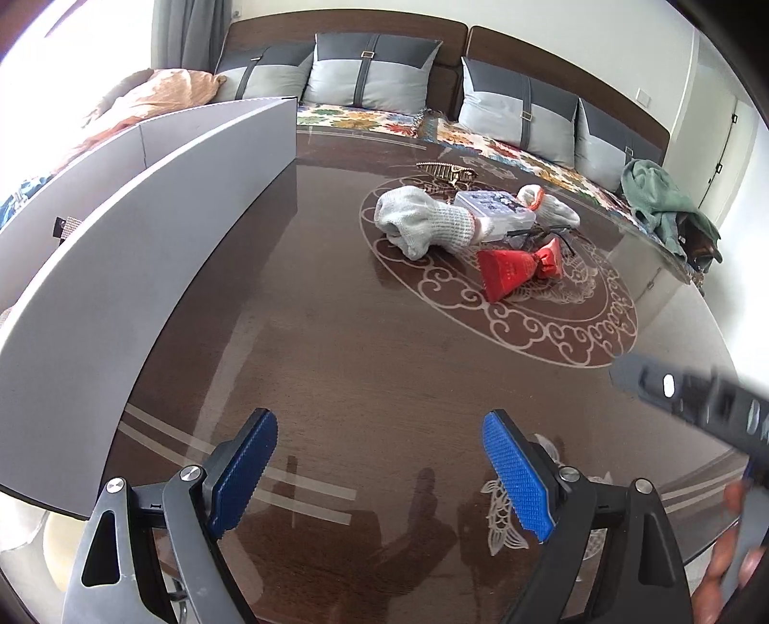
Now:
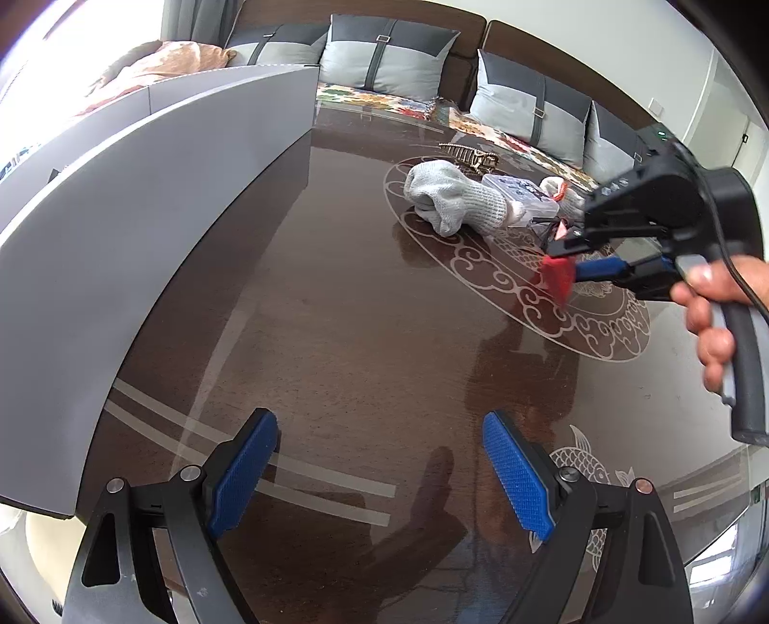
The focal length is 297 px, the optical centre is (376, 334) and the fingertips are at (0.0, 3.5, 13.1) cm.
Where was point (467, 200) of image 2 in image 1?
[433, 224]
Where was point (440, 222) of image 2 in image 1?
[406, 247]
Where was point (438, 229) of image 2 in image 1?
[407, 253]
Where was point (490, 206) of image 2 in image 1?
[457, 226]
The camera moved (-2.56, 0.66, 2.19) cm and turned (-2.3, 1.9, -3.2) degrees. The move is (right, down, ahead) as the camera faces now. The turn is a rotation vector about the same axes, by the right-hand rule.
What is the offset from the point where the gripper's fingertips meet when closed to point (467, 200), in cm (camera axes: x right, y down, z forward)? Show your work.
In image 1: (433, 224)
Lens distortion: too large to triangulate
Depth ≈ 21.0 cm
Right of the camera ≈ 7.2 cm
Down from the camera ≈ -10.5 cm
Offset = (right, down, depth) − fingertips = (7.2, -10.5, 21.0) − (0.0, 3.5, 13.1) = (7.2, -14.0, 7.9) cm
Between the fingers? no
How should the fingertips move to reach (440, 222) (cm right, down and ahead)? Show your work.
In image 1: (406, 247)
Lens distortion: too large to triangulate
Depth ≈ 21.6 cm
Right of the camera ≈ 5.0 cm
Down from the camera ≈ -8.7 cm
Offset = (right, down, depth) − fingertips = (5.0, -8.7, 21.6) − (0.0, 3.5, 13.1) = (5.0, -12.2, 8.5) cm
Between the fingers? no
